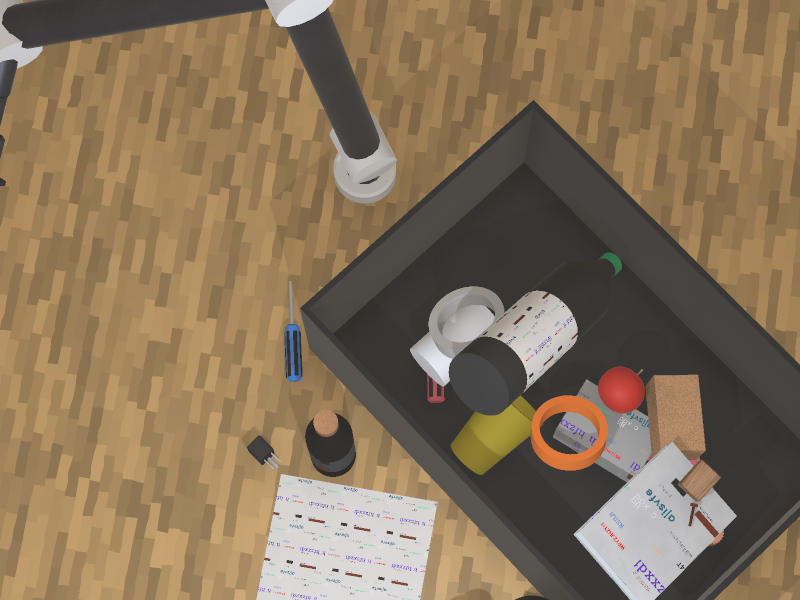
the point at column 339, row 310 observed depth (metres): 2.5
Euclidean distance the point at column 706, row 330 to the screwdriver at pixel column 293, row 346 (metres): 0.5
the screwdriver at pixel column 293, row 346 distance from lens (metres): 2.6
direct distance the point at column 339, row 310–the point at column 415, row 591 (metres): 0.4
the point at column 696, row 535 camera range (metres): 2.4
the cup at pixel column 493, row 436 camera depth (metres): 2.5
